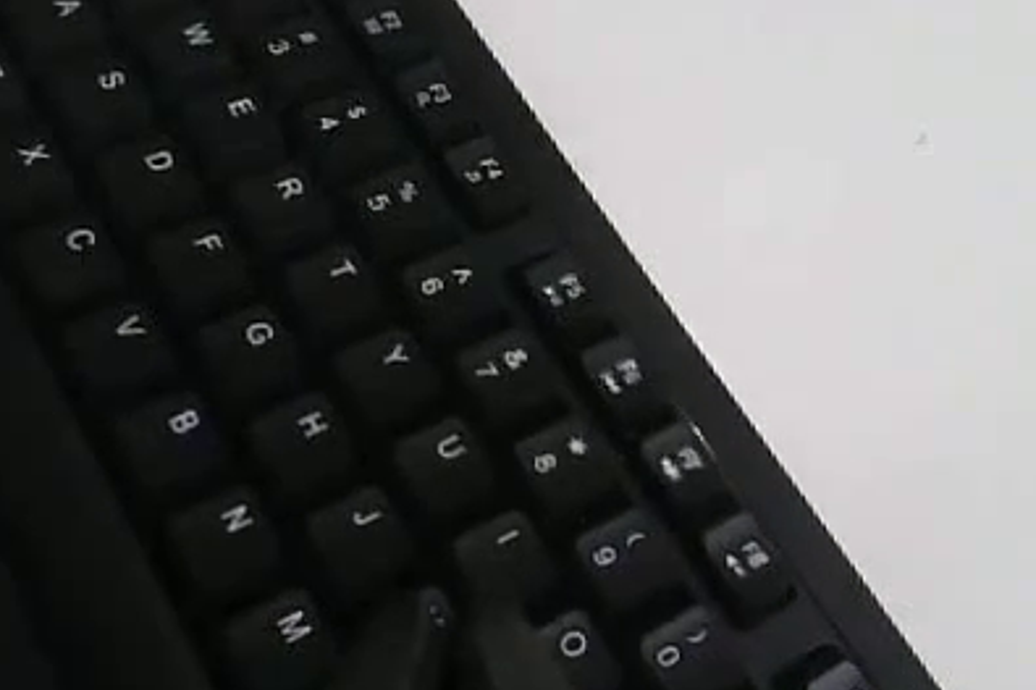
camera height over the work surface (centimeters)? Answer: Approx. 21.6 centimetres.
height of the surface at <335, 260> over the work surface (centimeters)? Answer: Approx. 2.1 centimetres.
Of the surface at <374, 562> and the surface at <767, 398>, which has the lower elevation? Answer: The surface at <767, 398>.
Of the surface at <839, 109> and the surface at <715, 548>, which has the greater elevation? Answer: The surface at <715, 548>.
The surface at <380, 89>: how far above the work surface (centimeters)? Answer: Approx. 1.9 centimetres.
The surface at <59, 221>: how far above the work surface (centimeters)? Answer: Approx. 1.9 centimetres.
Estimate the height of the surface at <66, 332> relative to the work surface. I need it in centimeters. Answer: Approx. 1.9 centimetres.
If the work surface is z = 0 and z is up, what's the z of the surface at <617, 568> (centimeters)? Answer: Approx. 2.3 centimetres.
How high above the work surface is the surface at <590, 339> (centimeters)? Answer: Approx. 2.3 centimetres.
